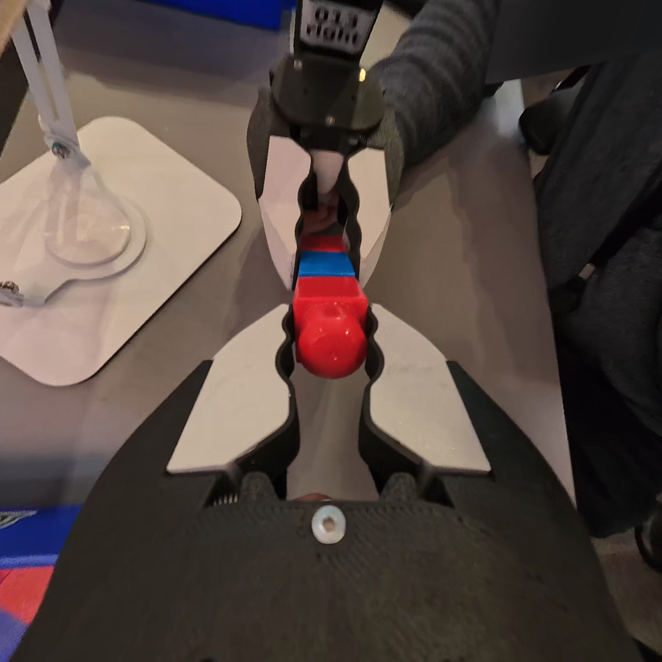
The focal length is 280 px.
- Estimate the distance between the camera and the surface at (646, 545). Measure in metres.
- The z-distance from the camera to the surface at (646, 545) is 1.079 m.
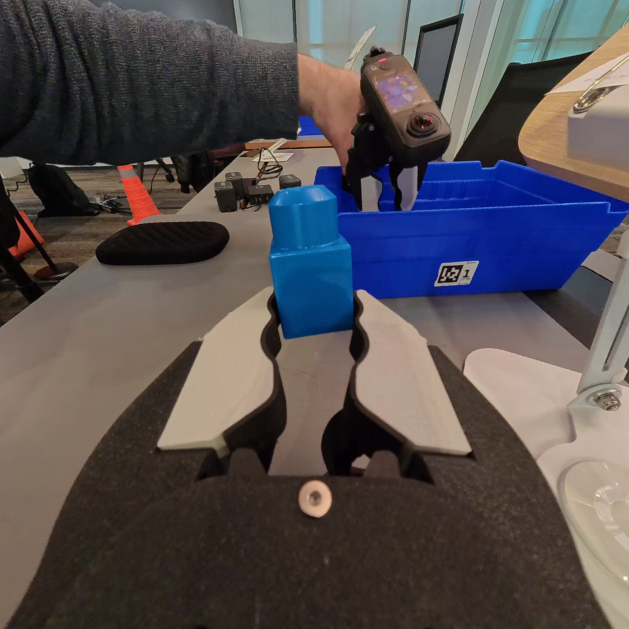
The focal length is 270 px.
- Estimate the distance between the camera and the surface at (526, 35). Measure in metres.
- The z-distance from the camera to the surface at (526, 35) is 3.626 m.
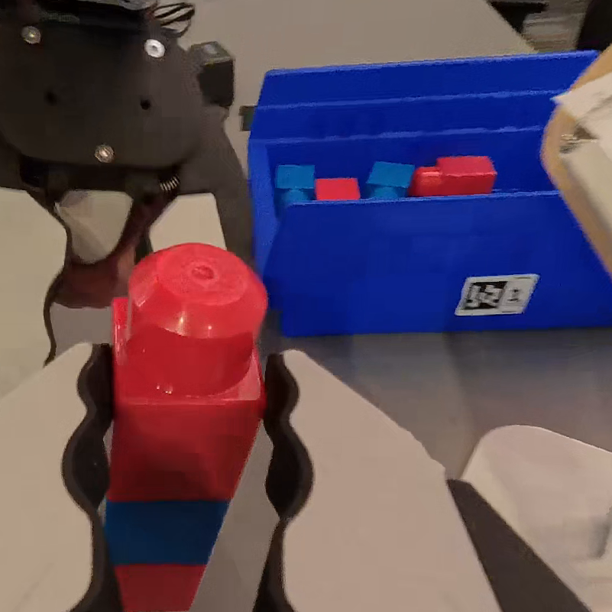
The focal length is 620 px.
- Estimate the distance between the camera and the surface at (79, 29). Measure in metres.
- The z-distance from the camera to the surface at (79, 29) is 0.207 m.
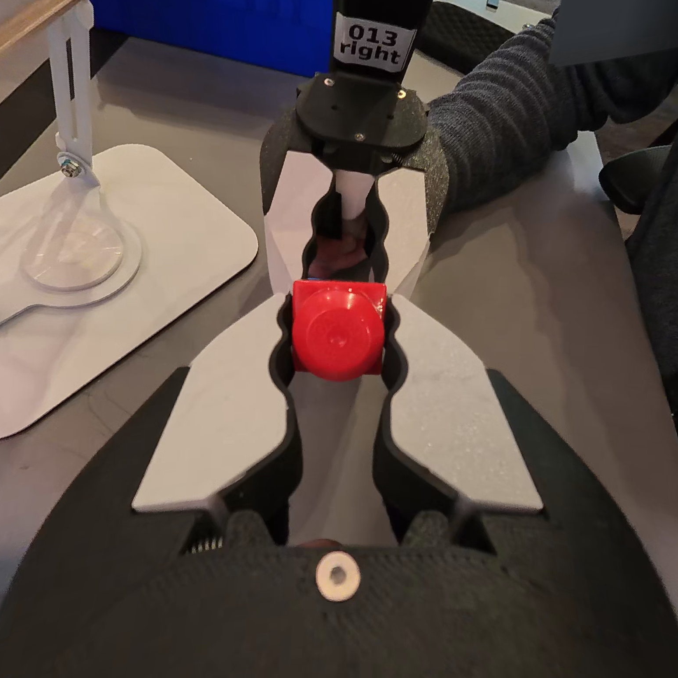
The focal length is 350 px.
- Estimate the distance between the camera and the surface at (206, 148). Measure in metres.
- The z-distance from the camera to the surface at (206, 148) is 0.329 m.
